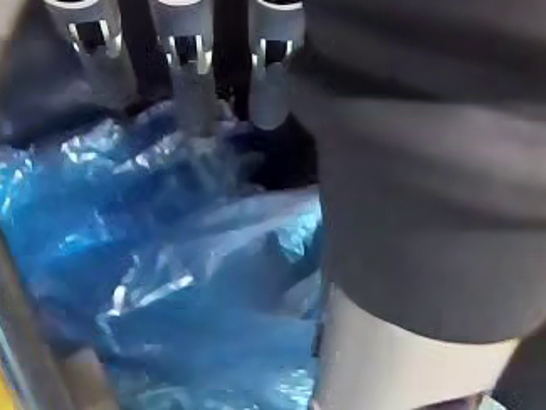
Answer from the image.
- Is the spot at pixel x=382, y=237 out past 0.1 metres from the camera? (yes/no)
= no
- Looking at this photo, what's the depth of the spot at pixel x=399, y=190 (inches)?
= 2.4
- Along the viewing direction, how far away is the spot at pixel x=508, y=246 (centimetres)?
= 6.0
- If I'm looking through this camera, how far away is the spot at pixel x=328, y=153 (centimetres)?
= 6.6
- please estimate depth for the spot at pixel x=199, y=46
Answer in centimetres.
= 11.4
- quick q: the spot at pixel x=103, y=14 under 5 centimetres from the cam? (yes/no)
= no
